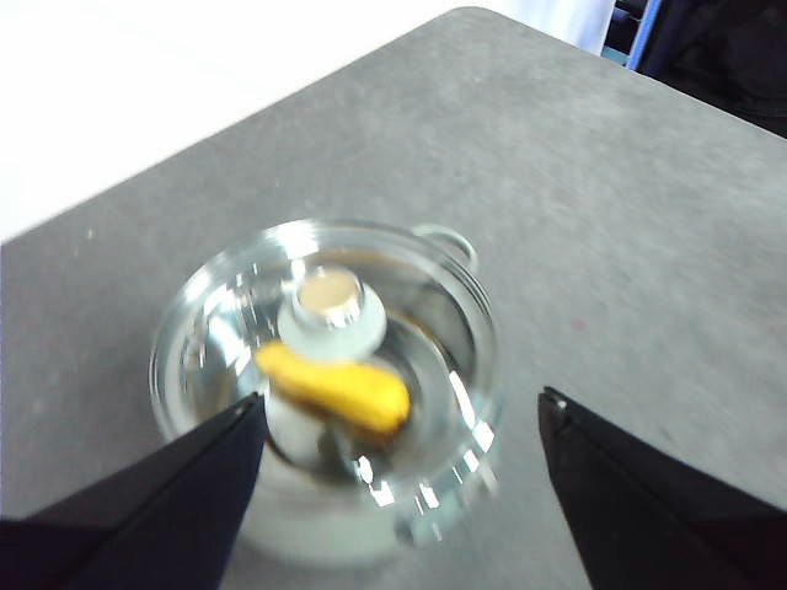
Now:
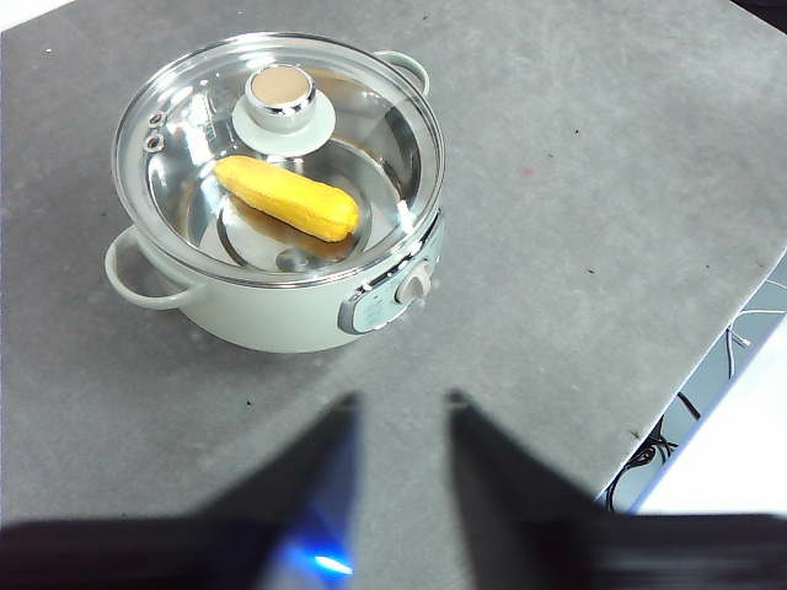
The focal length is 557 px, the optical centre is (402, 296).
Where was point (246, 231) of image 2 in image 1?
[287, 421]
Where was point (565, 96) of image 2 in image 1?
[608, 240]
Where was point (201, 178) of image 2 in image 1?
[240, 369]
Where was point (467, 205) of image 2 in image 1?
[521, 367]
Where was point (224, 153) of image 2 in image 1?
[265, 337]
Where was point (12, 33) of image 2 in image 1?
[55, 217]
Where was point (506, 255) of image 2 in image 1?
hidden
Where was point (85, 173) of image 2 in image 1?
[122, 360]
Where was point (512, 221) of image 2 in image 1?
[571, 383]
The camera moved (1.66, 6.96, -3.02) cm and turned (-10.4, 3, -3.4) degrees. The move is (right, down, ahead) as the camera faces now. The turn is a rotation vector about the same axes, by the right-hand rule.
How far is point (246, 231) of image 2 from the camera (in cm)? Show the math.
Same point in image 1: (287, 421)
Lens distortion: small
With the camera's turn undone = (287, 421) rotated by (10.4, -3, 3.4) degrees = (255, 311)
Shift in y = 311 − 231 = 80 px
Pixels from centre = 311 − 296 = 15 px
Depth = (focal length × move down − pixels from centre × move ahead) ÷ shift = (557 × 6.96 − 15 × (-3.02)) ÷ 80 = (3876.72 − (-45.3)) ÷ 80 = 3922.02 ÷ 80 = 49.0 cm
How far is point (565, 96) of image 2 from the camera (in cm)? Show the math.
Same point in image 1: (608, 240)
Lens distortion: small
With the camera's turn undone = (608, 240) rotated by (10.4, -3, 3.4) degrees = (588, 149)
Shift in y = 149 − 96 = 53 px
Pixels from centre = 149 − 296 = -147 px
Depth = (focal length × move down − pixels from centre × move ahead) ÷ shift = (557 × 6.96 − (-147) × (-3.02)) ÷ 53 = (3876.72 − 443.94) ÷ 53 = 3432.78 ÷ 53 = 64.8 cm
